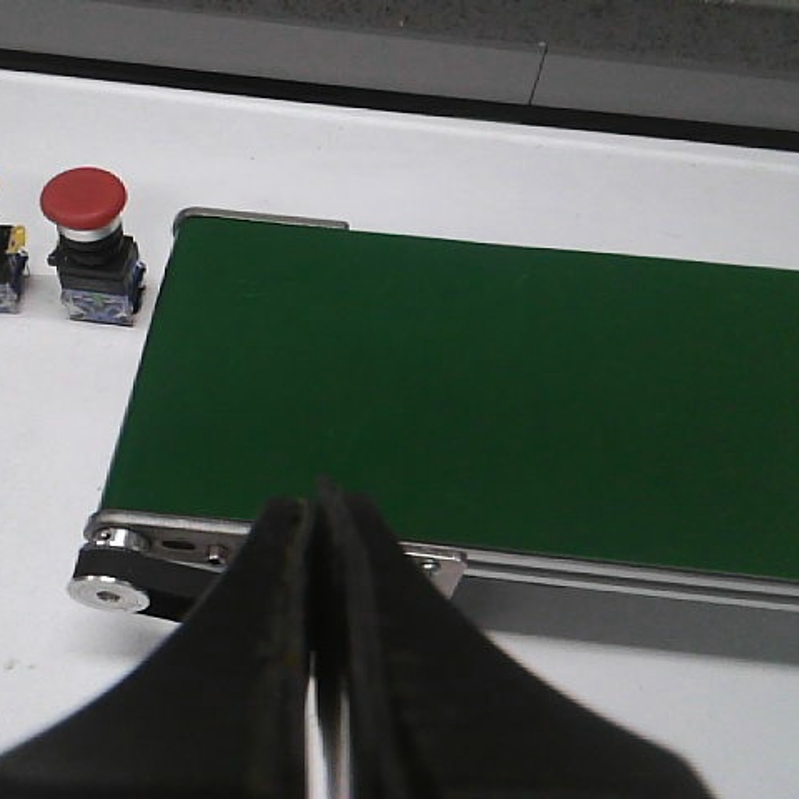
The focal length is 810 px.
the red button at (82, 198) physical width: 0.037 m.
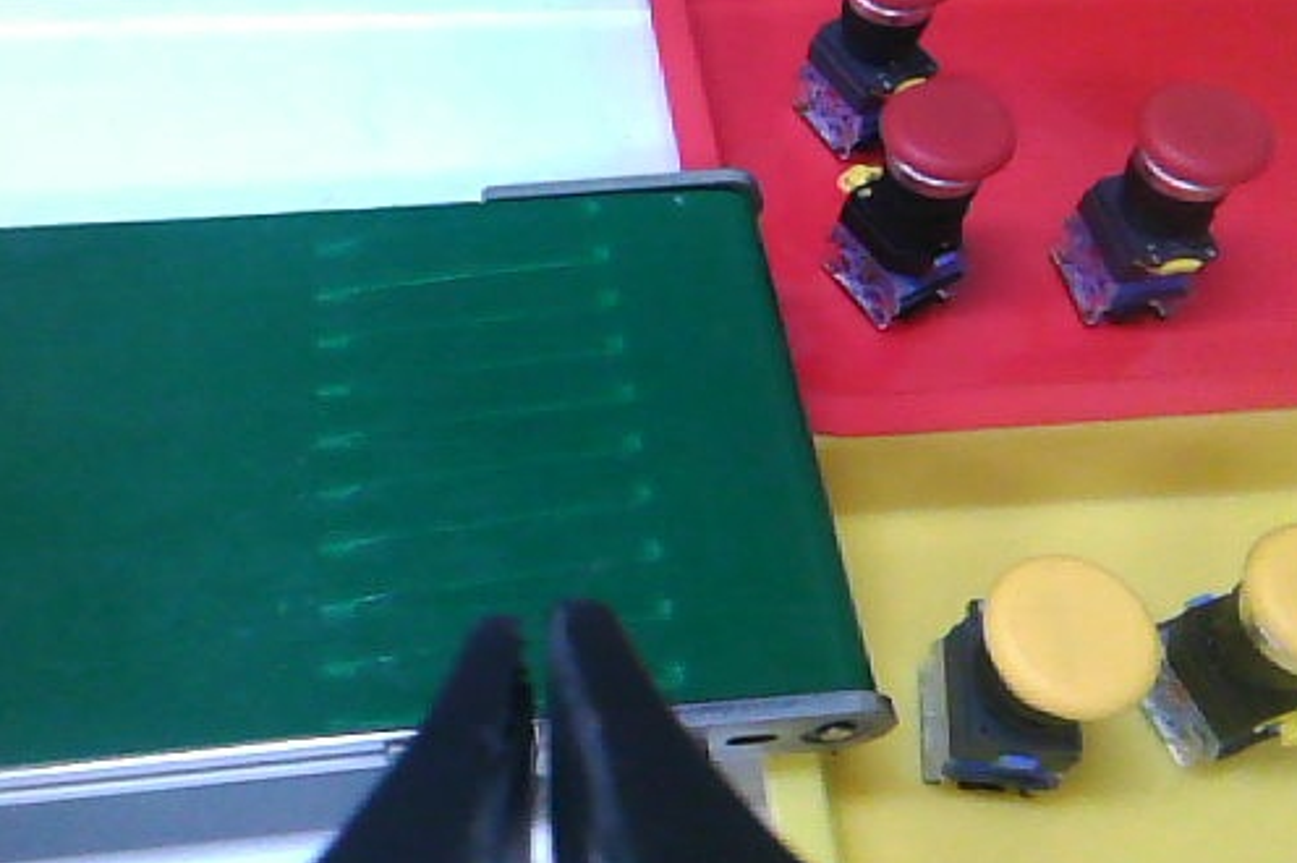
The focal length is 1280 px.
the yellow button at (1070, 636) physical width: 0.037 m.
